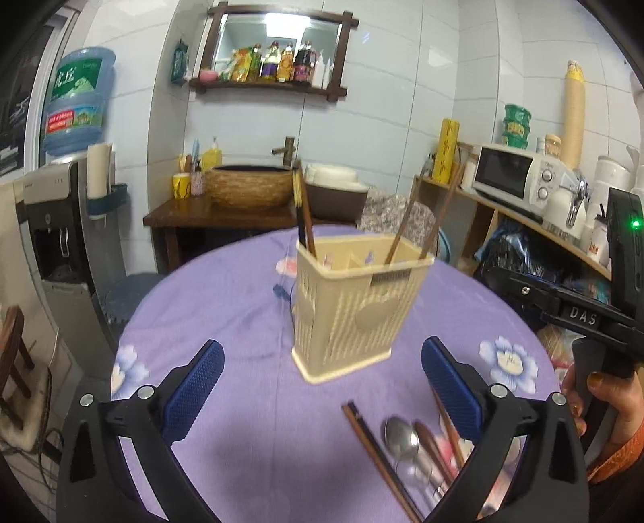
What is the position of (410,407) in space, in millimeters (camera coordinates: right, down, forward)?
(105, 166, 251)

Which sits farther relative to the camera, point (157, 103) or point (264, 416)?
point (157, 103)

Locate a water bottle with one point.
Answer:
(79, 101)

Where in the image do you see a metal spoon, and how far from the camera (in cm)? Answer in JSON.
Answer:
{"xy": [403, 439], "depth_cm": 19.8}

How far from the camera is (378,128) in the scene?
1146 mm

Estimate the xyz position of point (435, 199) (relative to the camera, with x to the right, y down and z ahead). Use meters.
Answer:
(0.703, -0.439, 1.382)

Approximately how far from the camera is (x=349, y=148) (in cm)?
117.7

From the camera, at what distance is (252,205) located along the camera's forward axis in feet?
2.72

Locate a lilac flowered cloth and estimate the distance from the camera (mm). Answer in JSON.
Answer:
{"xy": [250, 306], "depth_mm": 378}

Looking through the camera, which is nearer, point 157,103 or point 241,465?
point 241,465

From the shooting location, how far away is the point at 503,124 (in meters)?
0.81

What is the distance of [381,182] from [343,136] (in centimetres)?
33.7

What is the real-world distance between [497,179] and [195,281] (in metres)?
1.16

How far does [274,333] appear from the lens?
33.4cm

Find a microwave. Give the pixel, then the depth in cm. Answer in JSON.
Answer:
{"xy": [519, 177], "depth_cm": 70.3}

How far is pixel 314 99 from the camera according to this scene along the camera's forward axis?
3.331ft

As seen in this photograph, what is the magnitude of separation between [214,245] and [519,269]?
131.9 cm

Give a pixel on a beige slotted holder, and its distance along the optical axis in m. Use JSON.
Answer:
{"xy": [354, 318], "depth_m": 0.238}

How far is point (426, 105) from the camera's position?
1105mm

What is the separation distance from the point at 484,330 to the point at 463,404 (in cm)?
42.9

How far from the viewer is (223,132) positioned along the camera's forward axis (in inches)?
39.59

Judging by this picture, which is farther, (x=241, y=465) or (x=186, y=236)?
(x=186, y=236)
